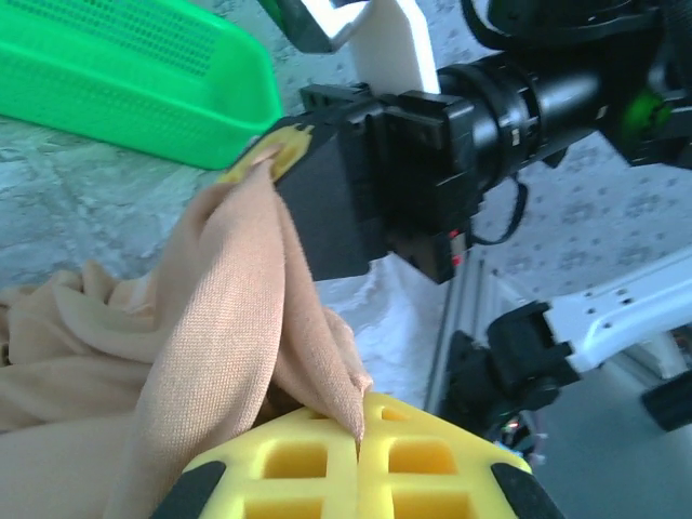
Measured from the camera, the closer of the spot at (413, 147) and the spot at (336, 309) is the spot at (413, 147).
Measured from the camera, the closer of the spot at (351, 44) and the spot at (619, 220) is the spot at (351, 44).
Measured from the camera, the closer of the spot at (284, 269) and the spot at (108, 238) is the spot at (284, 269).
